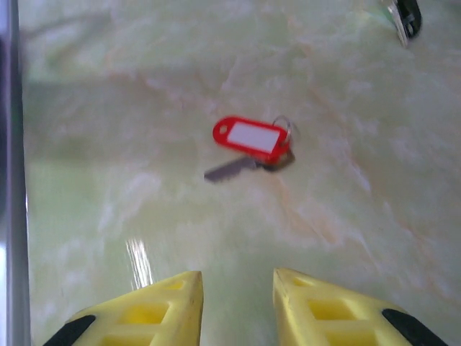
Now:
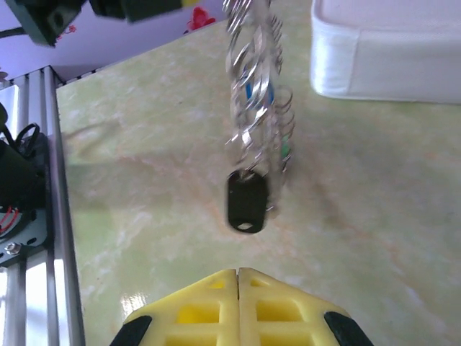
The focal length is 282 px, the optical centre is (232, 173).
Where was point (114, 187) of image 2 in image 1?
[97, 124]
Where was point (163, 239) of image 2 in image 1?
[182, 229]
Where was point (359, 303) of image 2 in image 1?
out of view
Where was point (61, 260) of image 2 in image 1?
[4, 248]
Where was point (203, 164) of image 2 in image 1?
[254, 94]
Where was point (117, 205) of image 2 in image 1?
[101, 156]
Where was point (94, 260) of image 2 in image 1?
[57, 254]
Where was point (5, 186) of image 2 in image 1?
moved
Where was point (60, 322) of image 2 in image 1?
out of view
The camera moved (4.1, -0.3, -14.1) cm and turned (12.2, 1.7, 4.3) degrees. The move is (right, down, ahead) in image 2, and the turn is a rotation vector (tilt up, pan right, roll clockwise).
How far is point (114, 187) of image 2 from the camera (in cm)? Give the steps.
Match in image 1: (97, 124)
Lens distortion: small
Corrected for the turn = (97, 124) rotated by (-12.2, -1.7, -4.3) degrees = (87, 195)
Shift in x = 87 − 114 = -27 px
Pixels from centre = 87 − 232 = -145 px
Depth = (focal length × move right − pixels from centre × move ahead) / shift = (282 × 4.1 − (-145) × (-14.1)) / (-27) = (1156.2 − 2044.5) / (-27) = -888.3 / (-27) = 32.9 cm
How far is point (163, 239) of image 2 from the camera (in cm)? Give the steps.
Match in image 1: (182, 229)
Lens distortion: small
Corrected for the turn = (182, 229) rotated by (-12.2, -1.7, -4.3) degrees = (176, 300)
Shift in y = 300 − 239 = 61 px
Pixels from centre = 300 − 173 = 127 px
Depth = (focal length × move down − pixels from centre × move ahead) / shift = (282 × (-0.3) − 127 × (-14.1)) / 61 = (-84.6 − (-1790.7)) / 61 = 1706.1 / 61 = 28.0 cm
